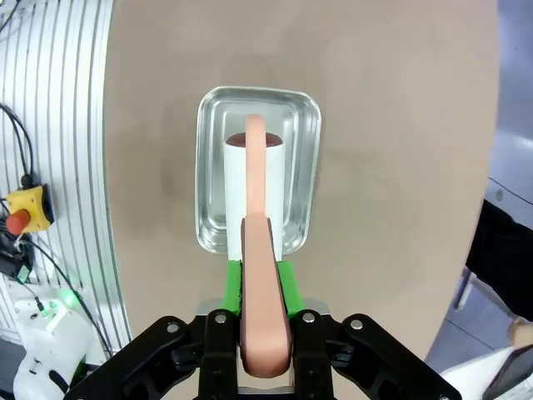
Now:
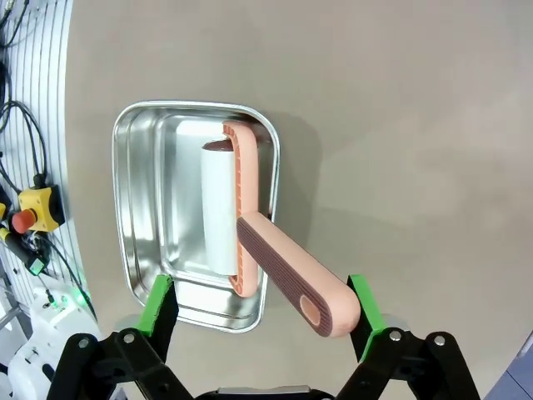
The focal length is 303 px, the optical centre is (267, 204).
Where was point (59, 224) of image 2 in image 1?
[50, 223]
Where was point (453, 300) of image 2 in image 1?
[410, 219]
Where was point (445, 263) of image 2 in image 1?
[402, 192]
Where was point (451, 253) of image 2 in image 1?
[405, 185]
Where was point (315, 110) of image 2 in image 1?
[318, 97]
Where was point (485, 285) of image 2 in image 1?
[429, 207]
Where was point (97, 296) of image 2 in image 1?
[128, 271]
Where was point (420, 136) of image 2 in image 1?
[380, 111]
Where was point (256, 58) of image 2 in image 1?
[281, 63]
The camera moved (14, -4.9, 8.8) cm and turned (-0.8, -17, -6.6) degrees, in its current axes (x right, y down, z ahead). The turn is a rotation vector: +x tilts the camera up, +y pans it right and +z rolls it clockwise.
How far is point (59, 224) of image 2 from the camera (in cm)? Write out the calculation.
Same point in image 1: (50, 223)
Lens distortion: too large to triangulate
Depth by eye ≈ 48.5 cm
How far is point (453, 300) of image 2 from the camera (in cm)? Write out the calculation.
Same point in image 1: (410, 219)
Lens distortion: too large to triangulate
Depth by eye ≈ 25.9 cm
